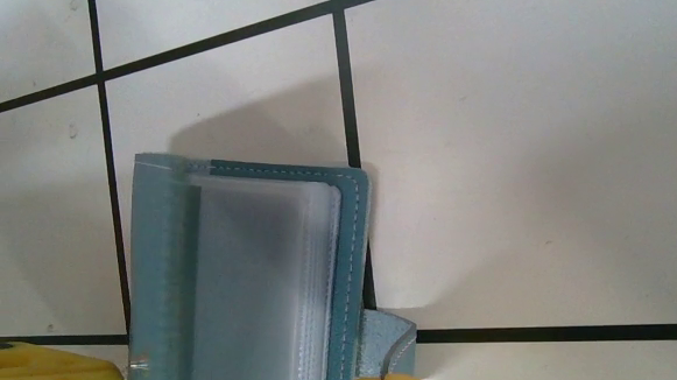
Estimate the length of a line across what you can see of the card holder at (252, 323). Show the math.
Actual size ≈ 8.8 cm
Opposite edges: (131, 331), (414, 339)
Size in the image = √((414 − 131)² + (339 − 331)²) = 283 px
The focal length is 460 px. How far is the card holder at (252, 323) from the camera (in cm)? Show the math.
Distance from the camera = focal length × actual size / size in the image = 460 × 8.8 / 283 = 14.3 cm
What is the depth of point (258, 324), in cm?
13.2
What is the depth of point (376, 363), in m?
0.132
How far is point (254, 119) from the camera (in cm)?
14.9
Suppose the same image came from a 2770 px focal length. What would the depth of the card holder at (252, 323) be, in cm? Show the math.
Distance from the camera = focal length × actual size / size in the image = 2770 × 8.8 / 283 = 86.1 cm
